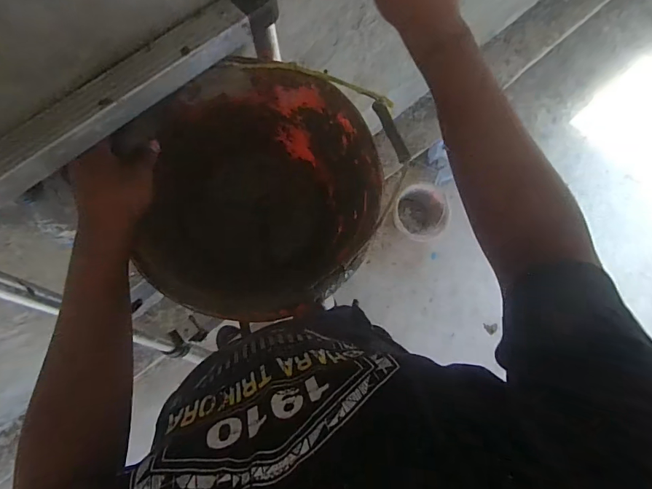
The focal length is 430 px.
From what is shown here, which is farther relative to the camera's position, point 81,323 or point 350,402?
point 81,323

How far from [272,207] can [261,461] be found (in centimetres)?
44.6

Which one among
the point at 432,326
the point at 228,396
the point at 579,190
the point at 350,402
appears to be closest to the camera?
the point at 350,402

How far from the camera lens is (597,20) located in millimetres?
2344

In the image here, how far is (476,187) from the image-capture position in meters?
0.435

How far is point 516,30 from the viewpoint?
215.1cm

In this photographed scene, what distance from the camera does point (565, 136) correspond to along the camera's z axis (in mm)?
2322

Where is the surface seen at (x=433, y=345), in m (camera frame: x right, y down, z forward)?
(0.529, 0.499, 2.097)

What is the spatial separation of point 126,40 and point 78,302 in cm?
24.5

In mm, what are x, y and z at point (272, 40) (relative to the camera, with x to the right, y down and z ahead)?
(-59, -223, 474)

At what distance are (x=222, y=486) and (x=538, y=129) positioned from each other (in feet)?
8.403

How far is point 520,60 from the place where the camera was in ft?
7.187

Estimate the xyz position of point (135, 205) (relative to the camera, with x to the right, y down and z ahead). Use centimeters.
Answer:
(-19.5, -4.0, 43.2)

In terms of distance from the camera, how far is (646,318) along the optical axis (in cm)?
229.9

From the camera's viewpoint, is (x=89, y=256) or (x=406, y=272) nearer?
(x=89, y=256)

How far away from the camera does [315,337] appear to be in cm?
44.4

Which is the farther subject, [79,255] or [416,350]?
[416,350]

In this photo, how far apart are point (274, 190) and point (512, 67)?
6.519 ft

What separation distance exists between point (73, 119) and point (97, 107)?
0.023 meters

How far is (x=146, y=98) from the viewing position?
393 mm

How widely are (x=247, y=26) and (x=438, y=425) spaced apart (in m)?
0.435

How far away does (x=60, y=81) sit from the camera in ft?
1.189

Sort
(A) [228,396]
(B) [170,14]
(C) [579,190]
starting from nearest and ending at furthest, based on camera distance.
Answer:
(A) [228,396], (B) [170,14], (C) [579,190]
